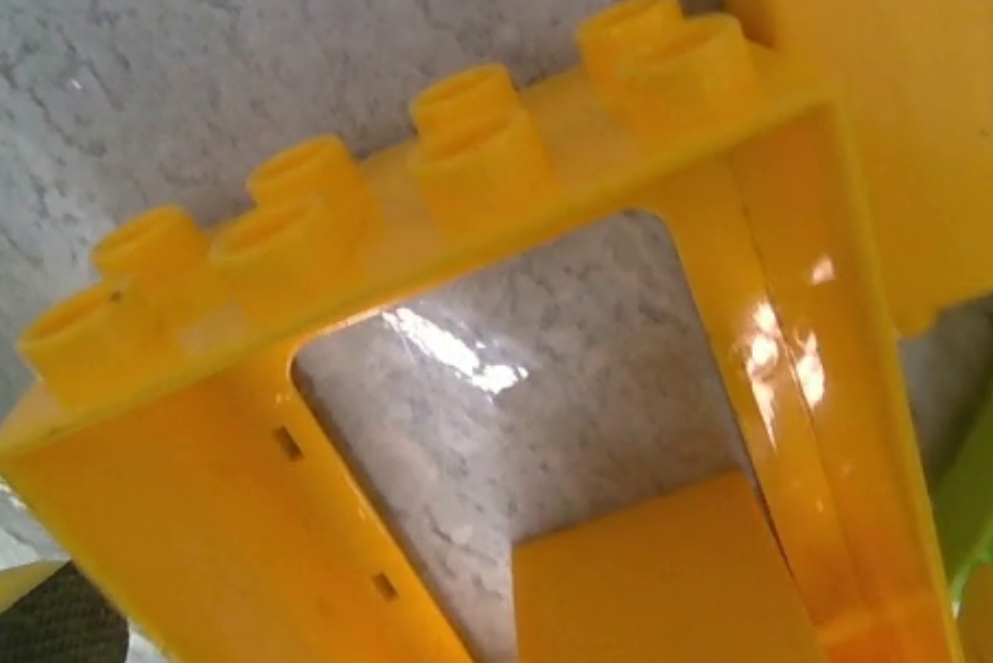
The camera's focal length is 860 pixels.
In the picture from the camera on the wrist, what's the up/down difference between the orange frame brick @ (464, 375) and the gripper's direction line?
Up by 2 cm

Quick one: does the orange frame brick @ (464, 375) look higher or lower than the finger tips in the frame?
Higher

